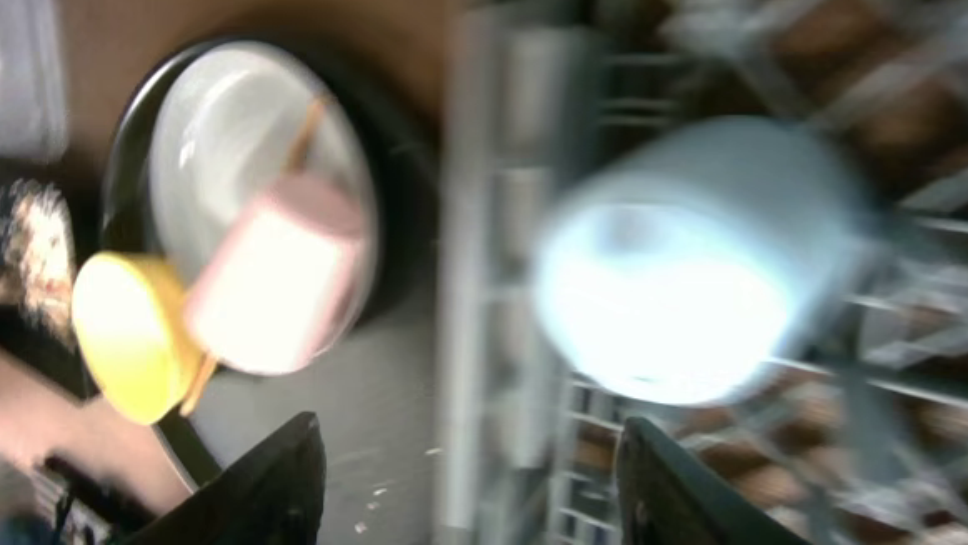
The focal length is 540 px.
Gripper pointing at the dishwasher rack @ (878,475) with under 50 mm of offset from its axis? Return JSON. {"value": false}
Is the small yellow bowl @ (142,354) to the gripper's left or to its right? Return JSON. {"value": "left"}
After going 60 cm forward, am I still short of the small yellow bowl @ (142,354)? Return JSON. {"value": false}
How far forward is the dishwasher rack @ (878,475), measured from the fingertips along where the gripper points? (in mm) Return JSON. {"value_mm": 24}
